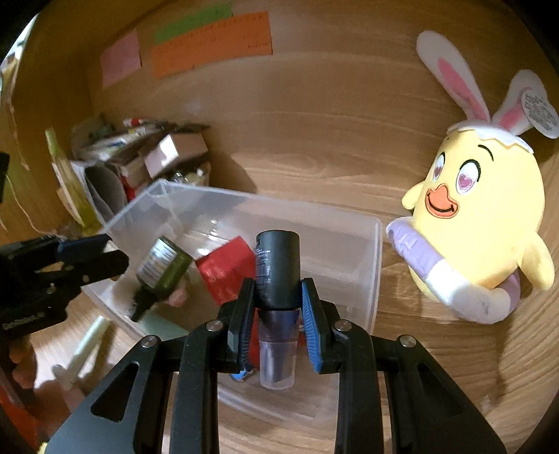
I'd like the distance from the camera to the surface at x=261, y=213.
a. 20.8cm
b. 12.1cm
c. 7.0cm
a. 20.8cm
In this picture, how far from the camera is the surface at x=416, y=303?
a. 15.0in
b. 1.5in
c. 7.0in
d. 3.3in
c. 7.0in
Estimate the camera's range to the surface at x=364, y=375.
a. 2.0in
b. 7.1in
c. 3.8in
a. 2.0in
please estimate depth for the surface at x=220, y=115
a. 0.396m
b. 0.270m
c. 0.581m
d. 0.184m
b. 0.270m
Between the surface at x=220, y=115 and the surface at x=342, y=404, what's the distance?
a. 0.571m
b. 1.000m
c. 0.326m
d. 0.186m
c. 0.326m
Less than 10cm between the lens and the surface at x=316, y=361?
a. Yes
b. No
a. Yes
